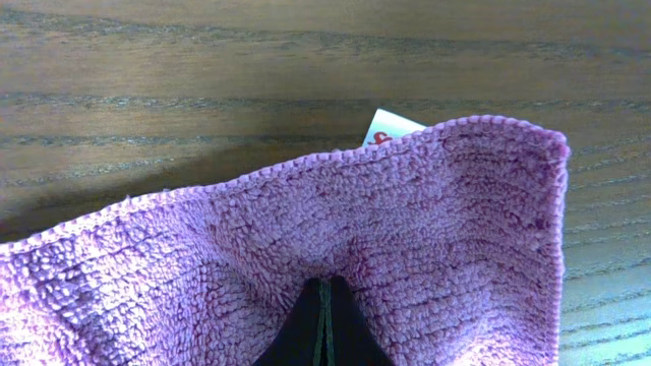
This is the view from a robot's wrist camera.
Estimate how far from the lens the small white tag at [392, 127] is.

98 millimeters

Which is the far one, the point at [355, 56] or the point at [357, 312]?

The point at [355, 56]

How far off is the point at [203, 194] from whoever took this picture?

85 millimeters

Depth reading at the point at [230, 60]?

92 millimeters

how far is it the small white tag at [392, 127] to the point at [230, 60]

50 millimeters

